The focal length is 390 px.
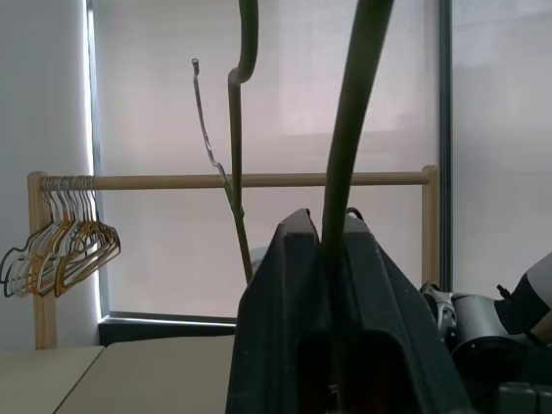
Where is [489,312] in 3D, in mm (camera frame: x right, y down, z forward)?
(208, 103, 371)

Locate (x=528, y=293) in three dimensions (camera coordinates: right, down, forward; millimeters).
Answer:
(238, 82, 359)

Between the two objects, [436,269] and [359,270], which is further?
[436,269]

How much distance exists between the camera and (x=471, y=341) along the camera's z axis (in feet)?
1.133

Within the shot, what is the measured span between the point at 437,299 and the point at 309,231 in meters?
0.363

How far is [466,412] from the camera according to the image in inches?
2.14

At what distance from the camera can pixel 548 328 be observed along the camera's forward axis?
1.120 feet

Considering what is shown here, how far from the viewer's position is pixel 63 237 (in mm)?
689

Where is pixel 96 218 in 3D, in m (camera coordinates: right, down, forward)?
(-0.372, 0.024, 0.796)

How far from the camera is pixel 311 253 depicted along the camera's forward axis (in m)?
0.070

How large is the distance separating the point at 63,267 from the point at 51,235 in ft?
0.309

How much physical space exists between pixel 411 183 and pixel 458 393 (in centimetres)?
75.1

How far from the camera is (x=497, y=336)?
1.136 ft

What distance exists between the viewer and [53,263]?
0.634 m

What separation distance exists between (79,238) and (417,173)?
2.153 feet

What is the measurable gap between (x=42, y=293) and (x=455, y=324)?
0.590 metres

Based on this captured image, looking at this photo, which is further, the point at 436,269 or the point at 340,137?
the point at 436,269

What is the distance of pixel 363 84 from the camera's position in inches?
2.30

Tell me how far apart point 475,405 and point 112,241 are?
0.735 metres

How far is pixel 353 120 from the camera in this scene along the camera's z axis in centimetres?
6.1
